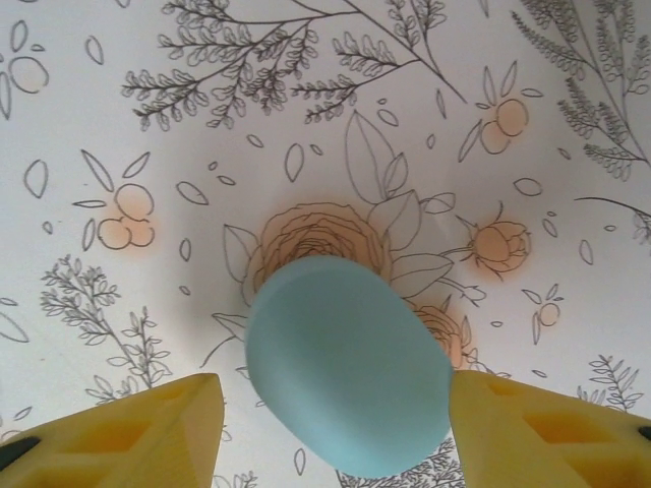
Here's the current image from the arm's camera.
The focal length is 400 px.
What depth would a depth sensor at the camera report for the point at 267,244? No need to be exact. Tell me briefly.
Around 11 cm.
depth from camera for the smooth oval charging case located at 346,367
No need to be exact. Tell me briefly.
Estimated at 9 cm.
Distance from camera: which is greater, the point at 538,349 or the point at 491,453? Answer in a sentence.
The point at 538,349 is farther.
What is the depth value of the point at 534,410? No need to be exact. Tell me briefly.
7 cm or so.
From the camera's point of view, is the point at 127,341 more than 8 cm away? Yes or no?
yes
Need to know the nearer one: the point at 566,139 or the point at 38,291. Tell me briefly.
The point at 38,291, I think.
